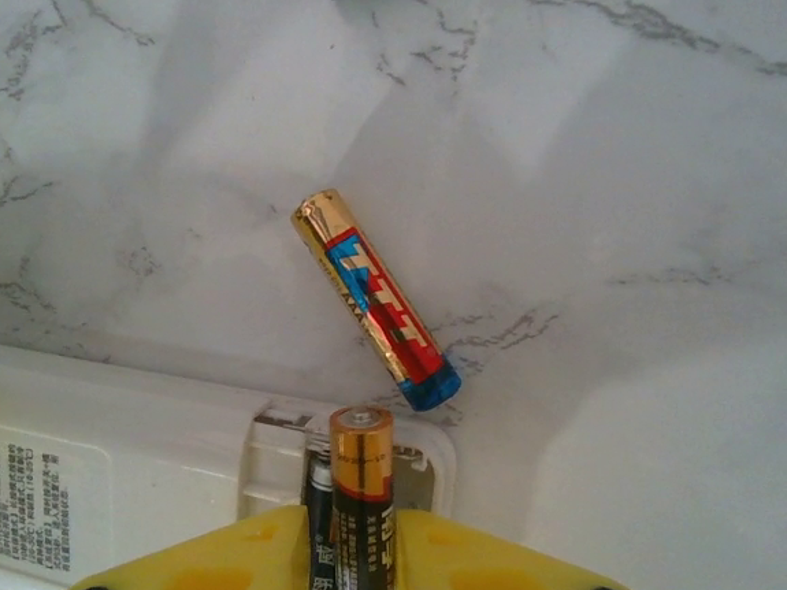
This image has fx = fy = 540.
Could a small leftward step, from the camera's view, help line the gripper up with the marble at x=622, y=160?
no
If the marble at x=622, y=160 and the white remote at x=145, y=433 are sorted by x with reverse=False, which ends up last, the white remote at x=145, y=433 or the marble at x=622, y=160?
the marble
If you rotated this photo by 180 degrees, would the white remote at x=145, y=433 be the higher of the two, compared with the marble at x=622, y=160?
yes
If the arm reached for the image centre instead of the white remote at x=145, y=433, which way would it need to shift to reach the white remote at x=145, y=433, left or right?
left
